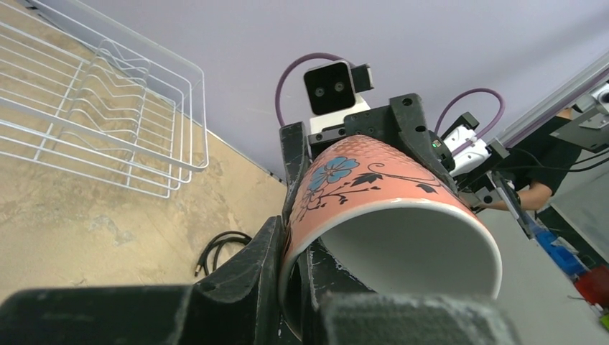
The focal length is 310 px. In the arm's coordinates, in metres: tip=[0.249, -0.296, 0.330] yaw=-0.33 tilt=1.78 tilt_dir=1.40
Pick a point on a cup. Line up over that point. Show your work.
Cup: at (392, 203)
Spot straight below the gripper: (293, 225)
Error right in the image: about 0.009 m
Error up in the image: about -0.024 m (measured parallel to the ground, though from here the point appears above the landing spot)
Image right, in the arm's axes = (cos(yaw), sin(yaw)) = (cos(-0.33), sin(-0.33)) = (0.946, -0.324)
Image up, in the arm's axes = (-sin(yaw), cos(yaw)) = (0.324, 0.946)
Move = error right * image right + error up * image up = 0.009 * (0.946, -0.324) + (-0.024) * (0.324, 0.946) = (0.001, -0.026) m
Goal = tip + move = (0.249, -0.296) + (0.001, -0.026) = (0.250, -0.322) m
Length of the move = sqrt(0.001^2 + (-0.026)^2) = 0.026 m
Lined up before moving (within 0.02 m)? 0.026 >= 0.02, so no
